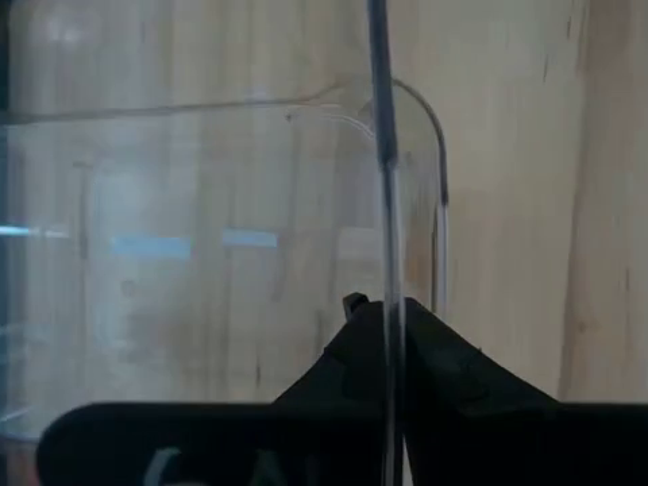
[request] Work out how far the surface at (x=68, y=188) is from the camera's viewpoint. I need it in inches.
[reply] 12.6 in.
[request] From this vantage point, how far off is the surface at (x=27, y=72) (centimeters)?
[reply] 32.4 cm.
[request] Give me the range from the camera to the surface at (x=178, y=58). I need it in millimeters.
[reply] 295 mm.
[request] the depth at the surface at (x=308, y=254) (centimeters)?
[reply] 27.8 cm.
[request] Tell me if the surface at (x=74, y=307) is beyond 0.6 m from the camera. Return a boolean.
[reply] False
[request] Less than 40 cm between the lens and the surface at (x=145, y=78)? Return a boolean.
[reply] True
